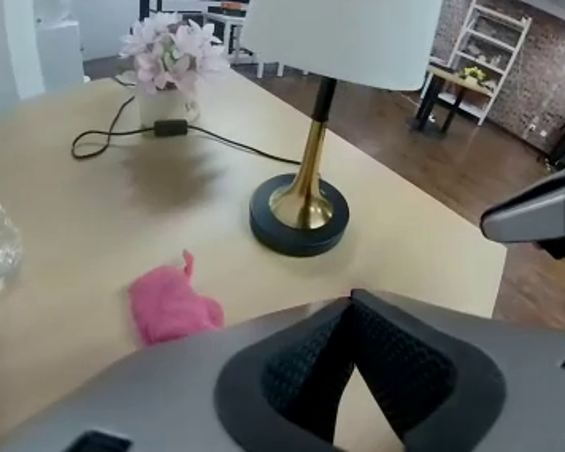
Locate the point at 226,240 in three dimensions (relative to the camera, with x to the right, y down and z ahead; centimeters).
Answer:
(-6.7, 1.8, 29.5)

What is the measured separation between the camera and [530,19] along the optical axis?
141.0 cm

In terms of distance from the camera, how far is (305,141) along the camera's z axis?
459 millimetres

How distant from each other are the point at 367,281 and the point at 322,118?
190 millimetres

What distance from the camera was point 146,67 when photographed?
312 millimetres

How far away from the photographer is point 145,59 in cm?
30.4

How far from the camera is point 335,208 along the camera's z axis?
1.024ft

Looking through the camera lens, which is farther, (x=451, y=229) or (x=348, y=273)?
(x=451, y=229)

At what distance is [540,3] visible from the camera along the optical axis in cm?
120.3

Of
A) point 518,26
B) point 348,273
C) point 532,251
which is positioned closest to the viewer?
point 348,273

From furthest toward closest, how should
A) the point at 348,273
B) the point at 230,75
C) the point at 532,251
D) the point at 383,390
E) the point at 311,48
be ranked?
1. the point at 532,251
2. the point at 230,75
3. the point at 348,273
4. the point at 311,48
5. the point at 383,390

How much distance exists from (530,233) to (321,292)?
20.8cm

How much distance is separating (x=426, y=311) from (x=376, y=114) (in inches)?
114.08

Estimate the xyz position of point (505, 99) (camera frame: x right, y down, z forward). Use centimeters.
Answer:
(372.3, -204.7, 251.3)

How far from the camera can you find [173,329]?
182mm

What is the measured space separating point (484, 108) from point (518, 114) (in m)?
0.693

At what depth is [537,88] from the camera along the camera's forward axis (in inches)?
78.83

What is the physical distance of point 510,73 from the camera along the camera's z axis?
2.231 meters

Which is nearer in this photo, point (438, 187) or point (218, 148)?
point (218, 148)

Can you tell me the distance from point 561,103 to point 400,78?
16.122 feet

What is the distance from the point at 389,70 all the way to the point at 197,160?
0.339 m

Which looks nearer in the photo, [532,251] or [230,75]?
[230,75]

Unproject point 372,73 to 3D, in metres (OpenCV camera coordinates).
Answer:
(0.049, -0.088, 0.113)
